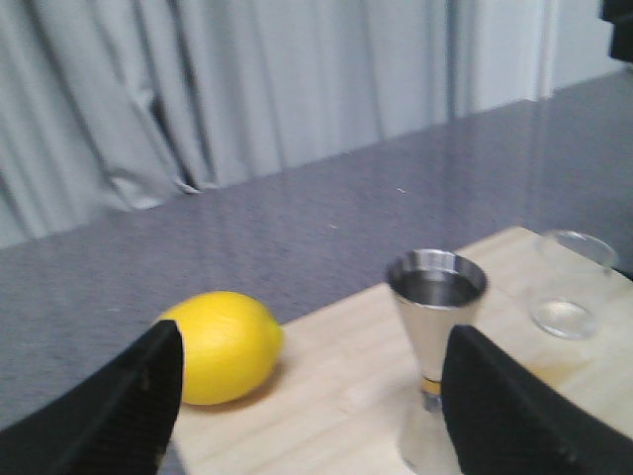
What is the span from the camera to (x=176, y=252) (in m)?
0.524

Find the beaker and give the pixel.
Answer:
[571,298]

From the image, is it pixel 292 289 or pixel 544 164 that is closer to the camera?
pixel 292 289

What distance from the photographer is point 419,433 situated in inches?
10.50

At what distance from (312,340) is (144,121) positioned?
35.0 centimetres

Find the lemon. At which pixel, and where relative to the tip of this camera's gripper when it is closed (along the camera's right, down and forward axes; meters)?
[223,344], offset (-0.055, 0.042, 0.171)

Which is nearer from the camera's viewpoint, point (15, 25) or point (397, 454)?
point (397, 454)

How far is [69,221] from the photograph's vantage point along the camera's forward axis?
58.5cm

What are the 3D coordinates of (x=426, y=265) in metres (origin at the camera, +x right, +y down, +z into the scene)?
(0.056, 0.025, 0.248)

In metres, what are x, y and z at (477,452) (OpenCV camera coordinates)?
(0.031, 0.046, 0.096)

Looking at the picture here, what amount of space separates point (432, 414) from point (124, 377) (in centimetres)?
21.3

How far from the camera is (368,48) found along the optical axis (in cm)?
72.7

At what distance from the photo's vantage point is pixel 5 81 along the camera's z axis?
1.624 ft

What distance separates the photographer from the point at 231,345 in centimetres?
28.8

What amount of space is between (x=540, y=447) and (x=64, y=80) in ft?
1.928

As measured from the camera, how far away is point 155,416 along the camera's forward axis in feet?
0.310

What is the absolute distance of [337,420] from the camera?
0.301m

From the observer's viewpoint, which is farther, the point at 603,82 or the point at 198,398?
the point at 603,82

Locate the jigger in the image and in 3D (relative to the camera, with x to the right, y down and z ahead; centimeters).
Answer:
(435, 346), at (5.6, 6.1, 23.0)

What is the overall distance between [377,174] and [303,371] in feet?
1.289
